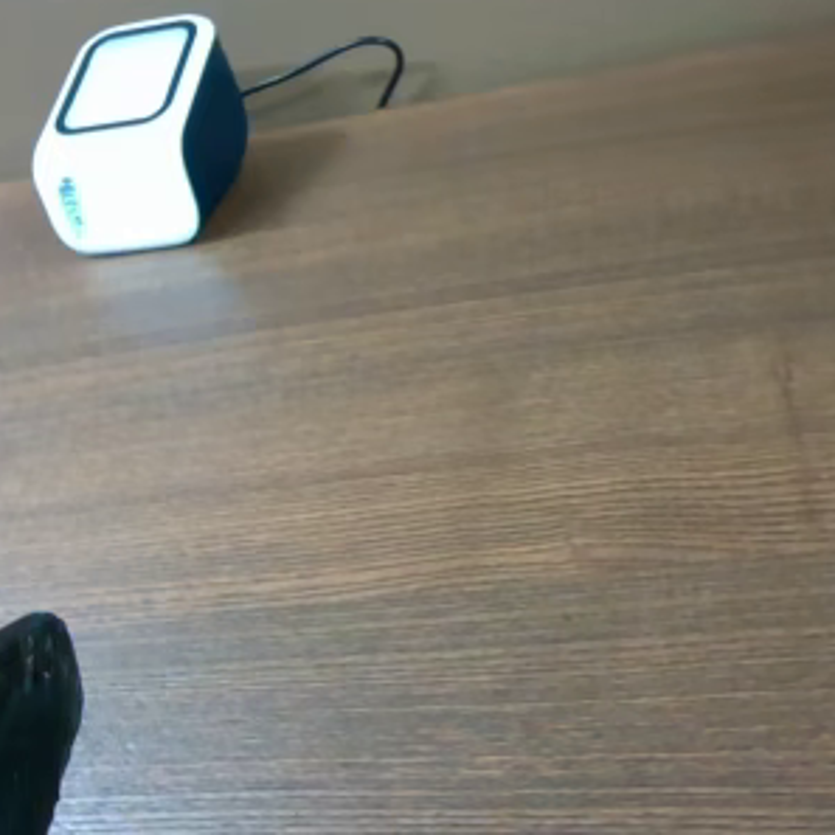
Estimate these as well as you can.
<question>I need the width of the white barcode scanner. (in inches) Answer in JSON.</question>
<answer>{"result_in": 4.4}</answer>
